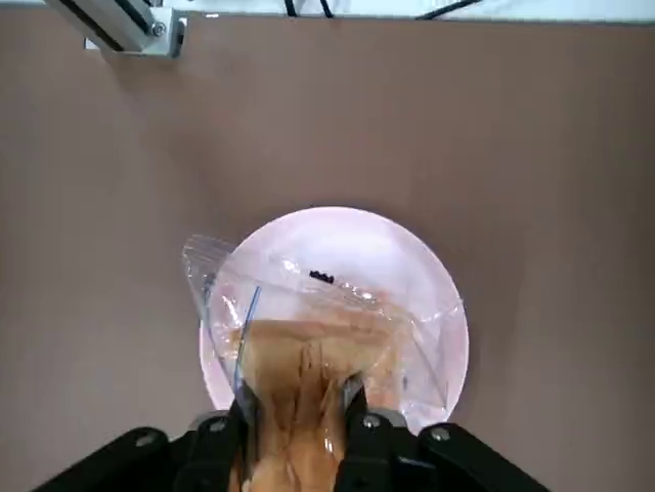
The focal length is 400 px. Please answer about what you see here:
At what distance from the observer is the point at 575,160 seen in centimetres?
28.1

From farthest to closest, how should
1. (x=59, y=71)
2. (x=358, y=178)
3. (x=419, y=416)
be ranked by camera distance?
(x=59, y=71)
(x=358, y=178)
(x=419, y=416)

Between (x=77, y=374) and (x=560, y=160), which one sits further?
(x=77, y=374)

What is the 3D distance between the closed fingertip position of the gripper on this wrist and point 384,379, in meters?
0.031

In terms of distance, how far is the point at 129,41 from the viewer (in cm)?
31.1

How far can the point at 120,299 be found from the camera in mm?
307

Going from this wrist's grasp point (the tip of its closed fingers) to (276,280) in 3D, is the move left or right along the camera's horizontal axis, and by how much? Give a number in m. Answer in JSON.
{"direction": "left", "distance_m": 0.029}

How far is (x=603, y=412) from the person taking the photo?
264 mm

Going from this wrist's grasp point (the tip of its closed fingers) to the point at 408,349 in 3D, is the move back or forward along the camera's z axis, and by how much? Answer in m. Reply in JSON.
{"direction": "forward", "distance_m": 0.119}

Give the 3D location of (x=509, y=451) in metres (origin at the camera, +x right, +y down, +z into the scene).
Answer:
(0.123, 0.139, 0.268)

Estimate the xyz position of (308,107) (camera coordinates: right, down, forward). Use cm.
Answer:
(-1.6, -10.8, 30.6)

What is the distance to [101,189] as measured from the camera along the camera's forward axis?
0.317 m

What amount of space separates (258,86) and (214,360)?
0.692ft

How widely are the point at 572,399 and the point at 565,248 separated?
103 mm

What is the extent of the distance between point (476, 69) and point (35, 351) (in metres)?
0.404

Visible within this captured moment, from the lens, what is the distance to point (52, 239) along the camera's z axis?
31.8 cm

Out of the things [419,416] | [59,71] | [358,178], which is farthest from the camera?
[59,71]

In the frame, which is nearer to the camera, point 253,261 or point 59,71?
point 253,261

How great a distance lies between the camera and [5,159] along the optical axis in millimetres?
329

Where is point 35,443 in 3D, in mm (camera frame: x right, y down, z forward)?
(-226, 150, 303)

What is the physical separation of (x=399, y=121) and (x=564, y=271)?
159mm

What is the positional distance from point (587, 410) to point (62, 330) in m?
0.389

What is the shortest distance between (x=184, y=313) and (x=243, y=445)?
20.6 centimetres

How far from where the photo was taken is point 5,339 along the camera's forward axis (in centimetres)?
31.4

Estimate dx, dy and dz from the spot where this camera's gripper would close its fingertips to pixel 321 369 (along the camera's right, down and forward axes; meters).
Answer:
(0.006, -0.011, -0.015)

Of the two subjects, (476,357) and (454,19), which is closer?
(476,357)

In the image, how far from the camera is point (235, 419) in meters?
0.114
